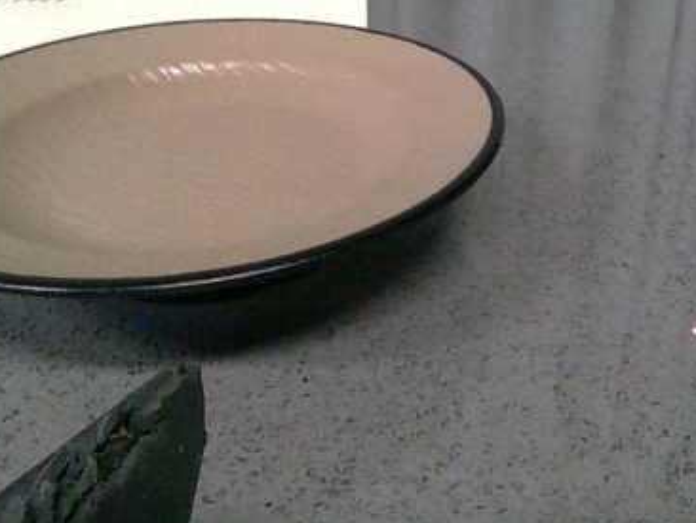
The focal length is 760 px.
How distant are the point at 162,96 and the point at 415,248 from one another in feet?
0.473

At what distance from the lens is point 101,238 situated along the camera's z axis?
0.269 m

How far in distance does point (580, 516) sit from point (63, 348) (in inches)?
6.43

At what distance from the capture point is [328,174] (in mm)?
294

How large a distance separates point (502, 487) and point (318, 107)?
0.645ft

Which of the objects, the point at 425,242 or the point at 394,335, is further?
the point at 425,242

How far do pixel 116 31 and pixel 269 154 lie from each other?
4.43 inches

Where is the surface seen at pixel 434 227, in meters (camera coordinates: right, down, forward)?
(0.034, -0.014, 0.297)

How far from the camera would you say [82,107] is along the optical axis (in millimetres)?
331

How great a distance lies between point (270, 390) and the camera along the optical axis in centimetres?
22.7

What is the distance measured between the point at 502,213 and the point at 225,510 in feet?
0.541

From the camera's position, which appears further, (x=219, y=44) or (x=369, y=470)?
(x=219, y=44)

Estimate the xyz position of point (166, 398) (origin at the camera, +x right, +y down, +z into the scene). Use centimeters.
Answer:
(-2.1, 1.6, 9.2)

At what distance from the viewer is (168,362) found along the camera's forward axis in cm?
24.1

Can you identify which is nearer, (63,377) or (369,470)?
(369,470)

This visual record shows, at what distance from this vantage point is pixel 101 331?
0.254m

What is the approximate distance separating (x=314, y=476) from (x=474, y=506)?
0.042 m

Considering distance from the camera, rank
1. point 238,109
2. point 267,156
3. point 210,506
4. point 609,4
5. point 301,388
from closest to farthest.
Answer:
point 210,506, point 301,388, point 267,156, point 238,109, point 609,4

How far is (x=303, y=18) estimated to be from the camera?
537 millimetres

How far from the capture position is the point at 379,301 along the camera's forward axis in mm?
260

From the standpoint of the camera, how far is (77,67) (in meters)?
0.341

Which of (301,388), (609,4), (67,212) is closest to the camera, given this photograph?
(301,388)

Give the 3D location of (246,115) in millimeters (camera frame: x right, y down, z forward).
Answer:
(-44, -65, 338)
